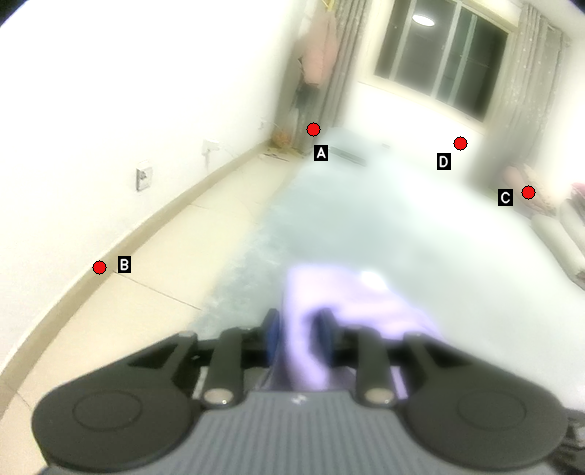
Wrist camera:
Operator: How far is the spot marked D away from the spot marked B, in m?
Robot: 3.1
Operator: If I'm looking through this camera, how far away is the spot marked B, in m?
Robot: 0.8
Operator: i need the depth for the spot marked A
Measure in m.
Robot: 2.4
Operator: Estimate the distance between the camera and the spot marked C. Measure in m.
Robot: 1.7
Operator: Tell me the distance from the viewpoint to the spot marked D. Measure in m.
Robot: 2.3
